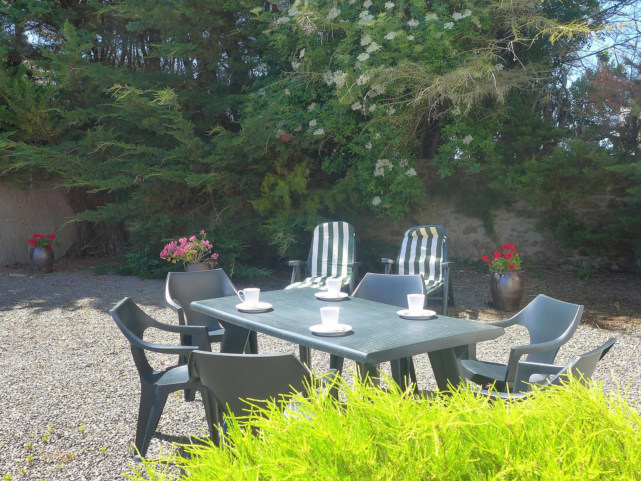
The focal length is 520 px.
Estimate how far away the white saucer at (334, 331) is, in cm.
229.3
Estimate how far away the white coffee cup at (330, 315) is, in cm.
230.7
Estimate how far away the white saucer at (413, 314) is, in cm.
264.6
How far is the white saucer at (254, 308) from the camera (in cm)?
282.8
